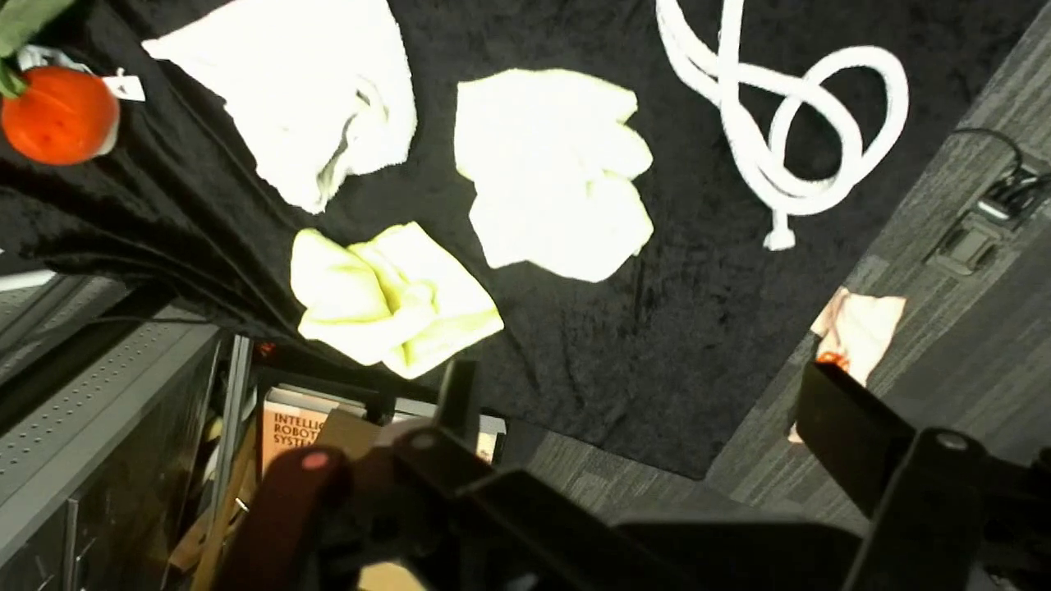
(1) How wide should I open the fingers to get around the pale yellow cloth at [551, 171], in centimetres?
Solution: Roughly 15.2cm.
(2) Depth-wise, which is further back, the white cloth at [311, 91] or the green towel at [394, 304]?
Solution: The green towel.
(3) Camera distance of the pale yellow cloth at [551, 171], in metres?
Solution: Roughly 0.474m.
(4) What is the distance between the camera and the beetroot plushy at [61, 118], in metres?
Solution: Roughly 0.472m.
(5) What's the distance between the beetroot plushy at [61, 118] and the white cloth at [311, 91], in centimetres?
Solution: Roughly 19.5cm.
